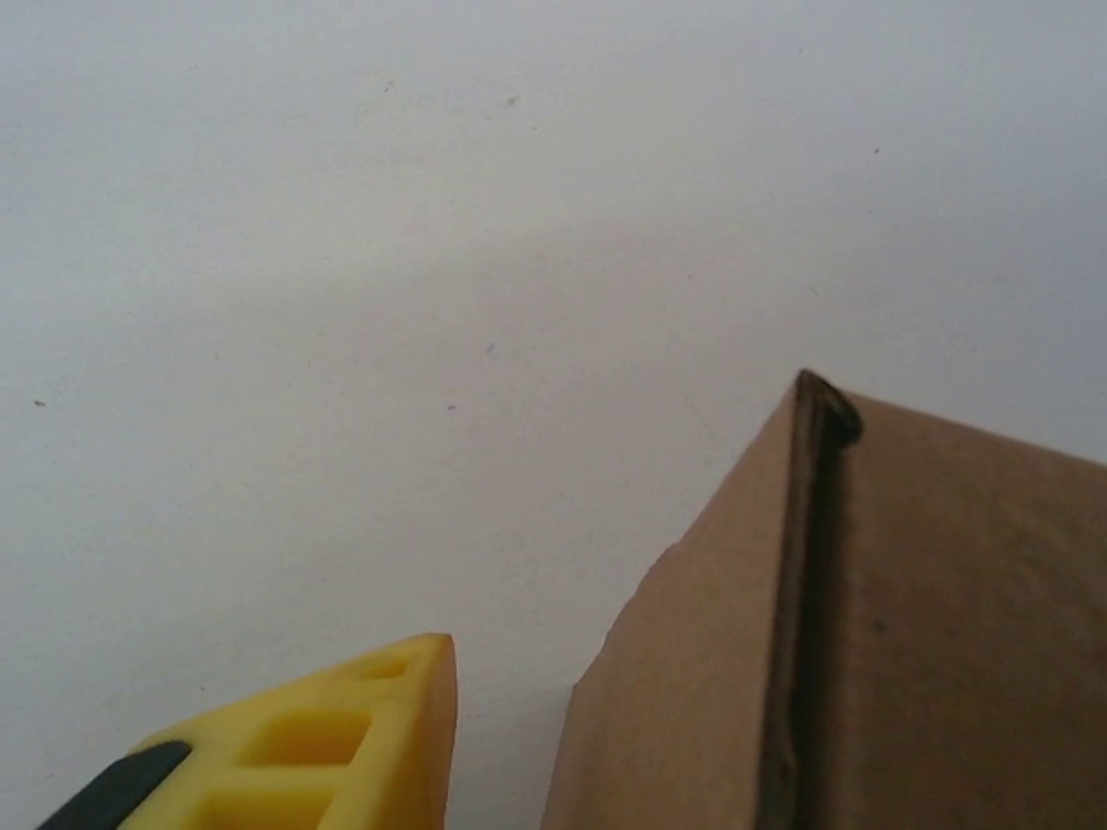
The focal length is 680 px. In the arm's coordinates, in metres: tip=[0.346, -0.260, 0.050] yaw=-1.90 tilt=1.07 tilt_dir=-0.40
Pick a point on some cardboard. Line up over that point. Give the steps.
Cardboard: at (867, 644)
Where the gripper would land: (538, 712)
Error right in the image ≈ 0.021 m
Error up in the image ≈ -0.008 m, ignoring height (the point only appears above the landing spot because of the viewpoint)
Image right, in the arm's axes = (cos(yaw), sin(yaw)) = (cos(-1.90), sin(-1.90)) = (-0.323, -0.946)
Image up, in the arm's axes = (-sin(yaw), cos(yaw)) = (0.946, -0.323)
Move = error right × image right + error up × image up = 0.021 × (-0.323, -0.946) + (-0.008) × (0.946, -0.323) = (-0.014, -0.017) m
Goal = tip + move = (0.346, -0.260) + (-0.014, -0.017) = (0.332, -0.277) m
Distance to move = √((-0.014)² + (-0.017)²) = 0.022 m
Lined up before moving (within 0.02 m)? 0.022 ≥ 0.02, so no
